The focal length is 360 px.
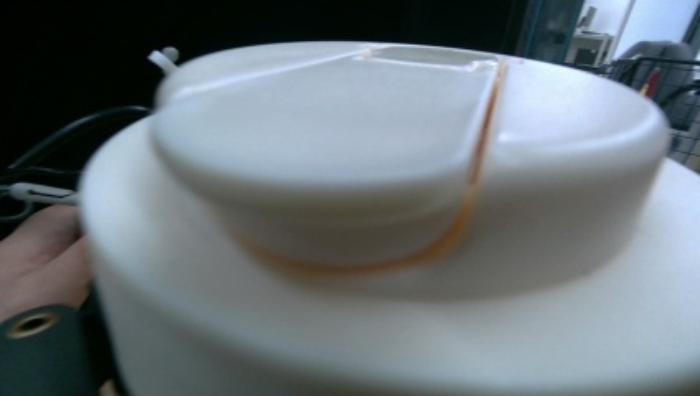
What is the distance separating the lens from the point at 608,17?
3.825 m

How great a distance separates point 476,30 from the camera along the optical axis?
1.264 meters

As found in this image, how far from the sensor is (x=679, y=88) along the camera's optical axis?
276.3 cm

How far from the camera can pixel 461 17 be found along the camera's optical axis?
128.7cm

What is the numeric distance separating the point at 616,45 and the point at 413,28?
373.0 cm

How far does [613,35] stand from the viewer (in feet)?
12.551

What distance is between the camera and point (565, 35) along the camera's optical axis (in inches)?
63.90

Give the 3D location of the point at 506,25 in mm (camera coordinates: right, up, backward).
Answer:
(524, 576, -1192)

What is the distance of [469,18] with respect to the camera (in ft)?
4.158

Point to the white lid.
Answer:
[388,207]

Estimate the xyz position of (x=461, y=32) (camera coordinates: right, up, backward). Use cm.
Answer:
(40.9, 60.5, -130.3)

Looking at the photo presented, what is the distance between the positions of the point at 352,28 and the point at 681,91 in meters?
2.968

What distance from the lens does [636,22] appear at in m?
3.704
